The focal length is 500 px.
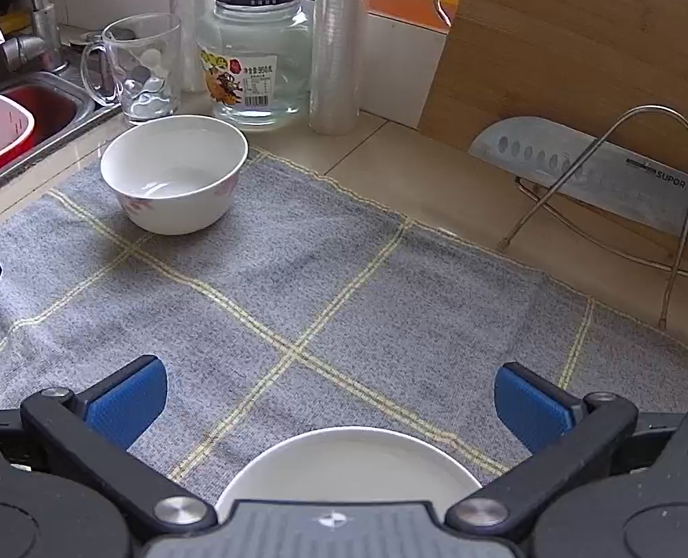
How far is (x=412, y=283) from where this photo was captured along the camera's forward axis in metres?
0.352

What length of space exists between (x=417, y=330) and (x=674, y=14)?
0.290m

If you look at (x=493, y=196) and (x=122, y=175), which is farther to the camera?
(x=493, y=196)

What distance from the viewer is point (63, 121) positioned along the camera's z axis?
0.489 m

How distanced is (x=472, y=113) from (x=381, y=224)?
0.359ft

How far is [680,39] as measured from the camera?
27.0cm

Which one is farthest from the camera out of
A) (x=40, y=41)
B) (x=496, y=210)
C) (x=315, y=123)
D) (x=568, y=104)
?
(x=40, y=41)

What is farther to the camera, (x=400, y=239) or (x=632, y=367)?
(x=400, y=239)

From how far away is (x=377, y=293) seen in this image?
1.131ft

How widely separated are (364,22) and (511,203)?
0.205m

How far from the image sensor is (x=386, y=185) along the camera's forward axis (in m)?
0.430

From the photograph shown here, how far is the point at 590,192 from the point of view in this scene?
33.3 cm

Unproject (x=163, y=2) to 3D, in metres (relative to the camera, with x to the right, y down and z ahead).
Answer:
(-0.234, -0.356, 0.561)

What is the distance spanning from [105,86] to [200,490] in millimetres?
465

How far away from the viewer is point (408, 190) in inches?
16.76

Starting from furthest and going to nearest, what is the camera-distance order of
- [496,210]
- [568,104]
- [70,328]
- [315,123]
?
[315,123], [496,210], [568,104], [70,328]

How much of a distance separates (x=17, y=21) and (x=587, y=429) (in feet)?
3.163

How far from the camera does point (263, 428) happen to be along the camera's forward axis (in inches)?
10.57

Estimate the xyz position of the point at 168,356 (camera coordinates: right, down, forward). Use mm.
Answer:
(-105, 48, 293)

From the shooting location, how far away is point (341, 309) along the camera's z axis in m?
0.332

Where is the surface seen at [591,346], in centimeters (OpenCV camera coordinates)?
(17.2, 4.9, 32.3)

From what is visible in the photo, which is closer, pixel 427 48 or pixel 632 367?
pixel 632 367

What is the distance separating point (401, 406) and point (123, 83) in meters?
0.386
